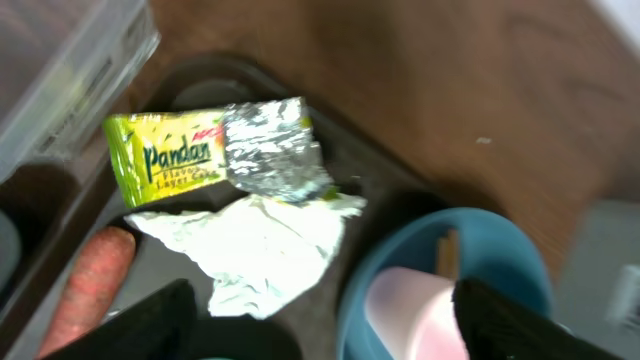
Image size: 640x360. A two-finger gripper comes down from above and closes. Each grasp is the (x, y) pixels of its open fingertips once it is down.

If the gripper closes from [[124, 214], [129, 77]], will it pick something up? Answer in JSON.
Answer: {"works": false, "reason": "off_balance"}

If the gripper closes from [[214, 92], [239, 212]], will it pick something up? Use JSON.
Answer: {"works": false, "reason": "blocked"}

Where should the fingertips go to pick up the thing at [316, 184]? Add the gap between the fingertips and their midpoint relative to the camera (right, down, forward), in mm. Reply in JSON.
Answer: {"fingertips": [[248, 95], [255, 208]], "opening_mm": 81, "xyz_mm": [-51, -20, 234]}

